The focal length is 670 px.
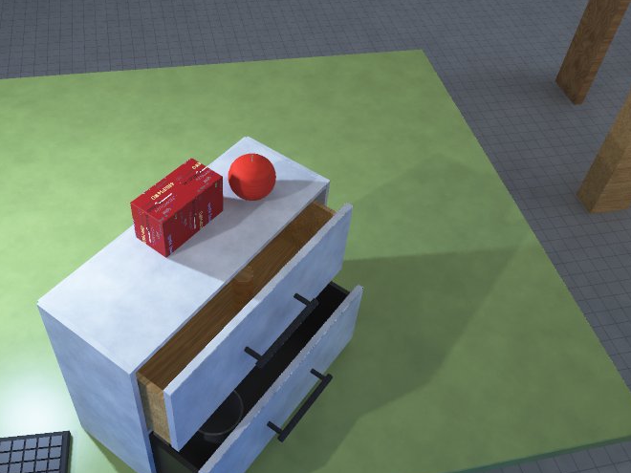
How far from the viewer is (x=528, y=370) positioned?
124.1 cm

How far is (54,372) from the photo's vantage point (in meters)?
1.151

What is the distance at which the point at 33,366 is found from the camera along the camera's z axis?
1154 mm

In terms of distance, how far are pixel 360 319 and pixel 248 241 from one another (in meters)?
0.416

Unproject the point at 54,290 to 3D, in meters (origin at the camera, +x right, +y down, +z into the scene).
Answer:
(-0.332, 0.070, 0.854)

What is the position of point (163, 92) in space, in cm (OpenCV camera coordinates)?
(-38.3, -36.5, 168.6)

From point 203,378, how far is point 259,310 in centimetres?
11.6

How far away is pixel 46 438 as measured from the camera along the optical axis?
105.7 cm

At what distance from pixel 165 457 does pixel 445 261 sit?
70.0 centimetres

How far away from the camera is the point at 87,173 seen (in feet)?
4.832

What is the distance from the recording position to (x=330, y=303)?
3.919ft

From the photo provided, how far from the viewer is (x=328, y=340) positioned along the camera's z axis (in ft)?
3.606

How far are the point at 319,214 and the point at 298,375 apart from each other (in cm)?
25.1

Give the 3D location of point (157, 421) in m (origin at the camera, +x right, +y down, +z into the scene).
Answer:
(-0.207, 0.242, 0.882)

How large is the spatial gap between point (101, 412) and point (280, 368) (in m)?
0.330

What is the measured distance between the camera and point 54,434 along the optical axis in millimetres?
1065

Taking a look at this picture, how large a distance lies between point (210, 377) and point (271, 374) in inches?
12.56

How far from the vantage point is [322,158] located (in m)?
1.574
